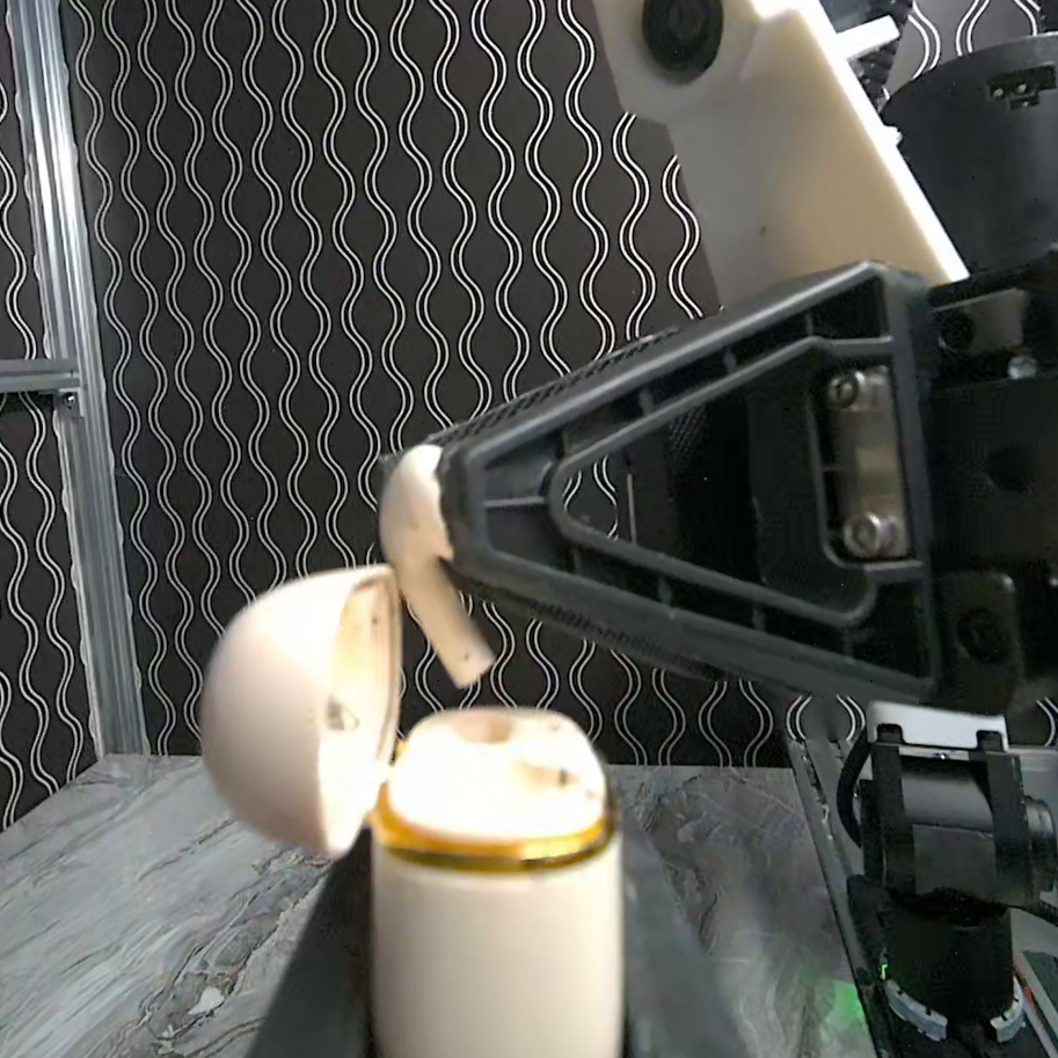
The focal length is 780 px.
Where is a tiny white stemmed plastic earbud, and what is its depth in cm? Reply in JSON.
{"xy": [413, 518], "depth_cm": 10.7}
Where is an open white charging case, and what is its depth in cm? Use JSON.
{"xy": [497, 929], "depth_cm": 6.1}
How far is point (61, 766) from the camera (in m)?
0.828
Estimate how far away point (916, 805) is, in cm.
39.7
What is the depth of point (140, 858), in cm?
65.9
